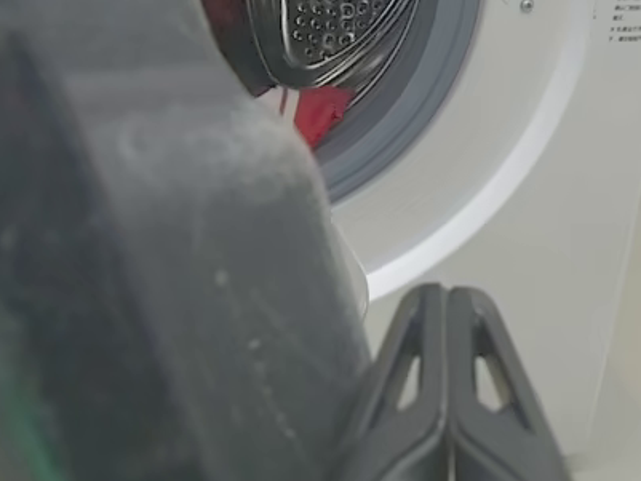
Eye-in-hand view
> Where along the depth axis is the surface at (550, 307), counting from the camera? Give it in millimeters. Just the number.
561
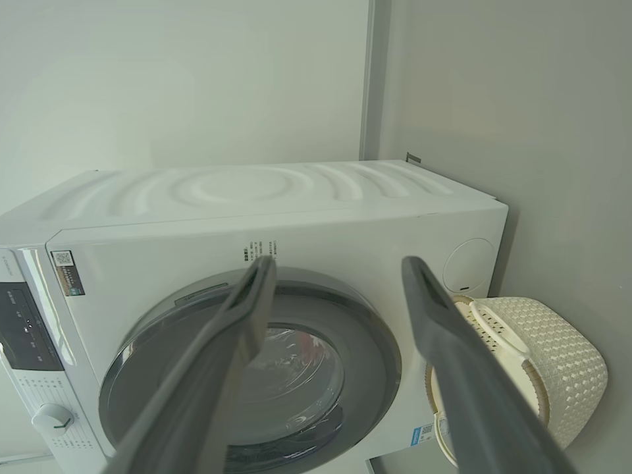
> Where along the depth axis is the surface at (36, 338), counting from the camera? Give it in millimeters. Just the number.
403
